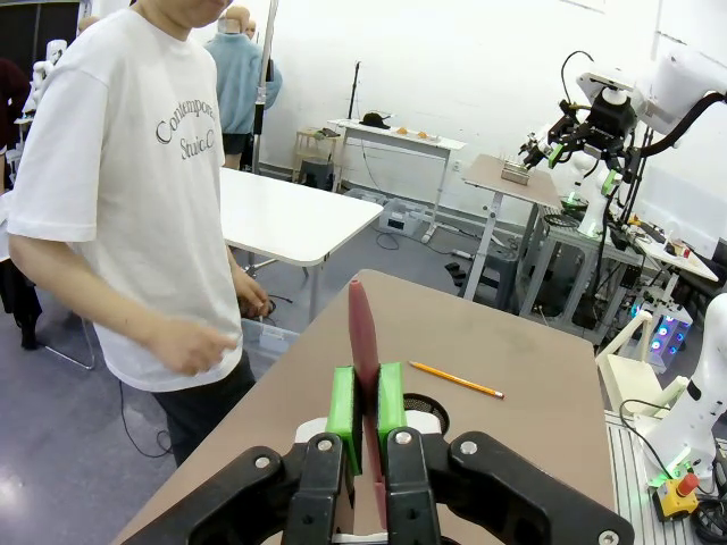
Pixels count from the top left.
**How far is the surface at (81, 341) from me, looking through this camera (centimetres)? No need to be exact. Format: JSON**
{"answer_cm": 184}

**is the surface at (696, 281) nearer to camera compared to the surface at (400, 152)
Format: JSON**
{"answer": true}

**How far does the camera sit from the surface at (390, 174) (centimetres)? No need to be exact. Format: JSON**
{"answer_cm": 411}

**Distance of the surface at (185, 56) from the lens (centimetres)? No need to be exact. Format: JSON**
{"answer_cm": 51}

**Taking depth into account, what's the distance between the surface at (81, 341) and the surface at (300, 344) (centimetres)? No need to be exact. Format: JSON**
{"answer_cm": 180}

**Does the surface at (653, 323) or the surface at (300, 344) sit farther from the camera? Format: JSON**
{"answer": "surface at (653, 323)"}

